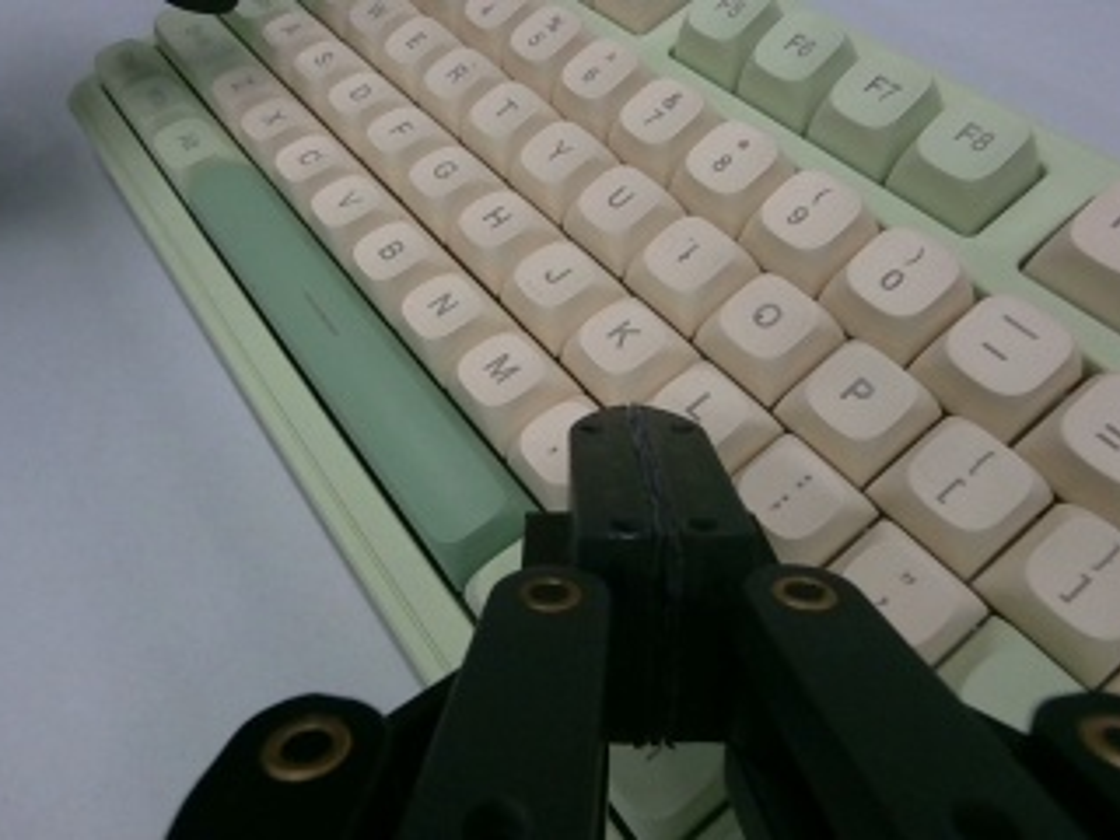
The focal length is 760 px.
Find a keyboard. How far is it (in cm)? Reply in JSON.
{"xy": [516, 215], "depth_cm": 14.6}
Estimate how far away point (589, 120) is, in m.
0.15
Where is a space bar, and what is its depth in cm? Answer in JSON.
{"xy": [463, 502], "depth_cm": 11.9}
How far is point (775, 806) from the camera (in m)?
0.06
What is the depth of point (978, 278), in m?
0.12
